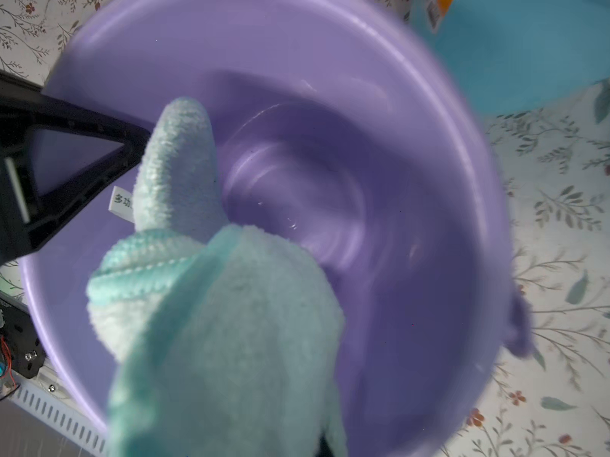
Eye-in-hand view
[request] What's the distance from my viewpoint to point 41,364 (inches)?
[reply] 12.9 in
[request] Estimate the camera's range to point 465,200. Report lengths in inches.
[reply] 3.2 in
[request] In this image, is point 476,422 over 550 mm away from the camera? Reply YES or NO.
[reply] NO
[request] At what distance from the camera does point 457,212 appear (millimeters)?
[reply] 86 mm
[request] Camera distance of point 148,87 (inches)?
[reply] 4.8 in
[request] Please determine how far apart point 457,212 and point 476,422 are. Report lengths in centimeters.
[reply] 32.2 cm
